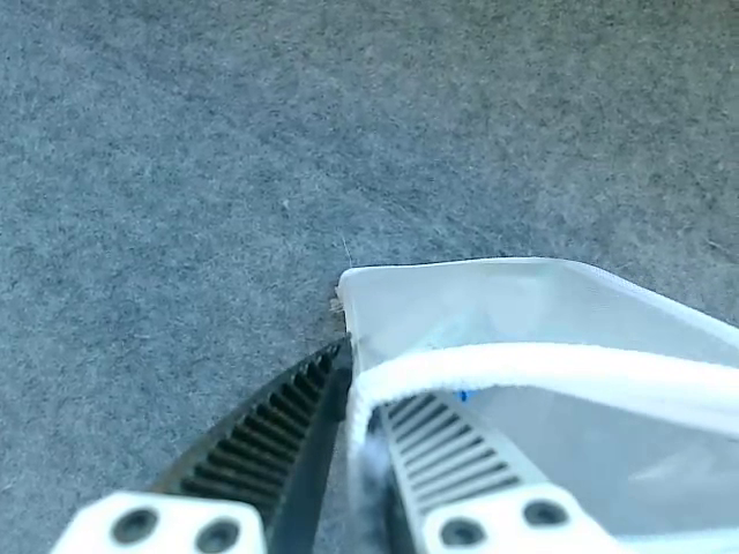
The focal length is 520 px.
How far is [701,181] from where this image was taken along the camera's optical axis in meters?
0.264

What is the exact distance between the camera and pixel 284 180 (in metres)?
0.254

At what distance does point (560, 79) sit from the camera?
269 millimetres

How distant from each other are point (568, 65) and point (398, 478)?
0.250m

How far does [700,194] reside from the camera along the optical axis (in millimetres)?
263

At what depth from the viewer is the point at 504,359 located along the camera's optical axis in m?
0.107

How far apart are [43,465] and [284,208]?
157 mm

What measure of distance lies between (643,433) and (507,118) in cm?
16.0

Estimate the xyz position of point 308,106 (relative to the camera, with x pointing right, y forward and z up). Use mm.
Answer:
(-31, 261, 86)

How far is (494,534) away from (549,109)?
23.9 centimetres

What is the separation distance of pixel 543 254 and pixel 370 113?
111mm

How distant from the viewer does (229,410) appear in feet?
0.778

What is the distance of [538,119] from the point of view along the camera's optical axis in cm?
26.5

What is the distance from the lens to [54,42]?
0.260m

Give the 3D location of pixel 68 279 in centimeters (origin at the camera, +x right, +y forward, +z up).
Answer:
(-14.0, 24.2, -0.1)

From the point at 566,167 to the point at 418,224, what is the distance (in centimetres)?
8.0

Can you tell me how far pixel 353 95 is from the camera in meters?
0.263

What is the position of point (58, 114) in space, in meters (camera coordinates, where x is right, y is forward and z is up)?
(-0.152, 0.254, 0.079)
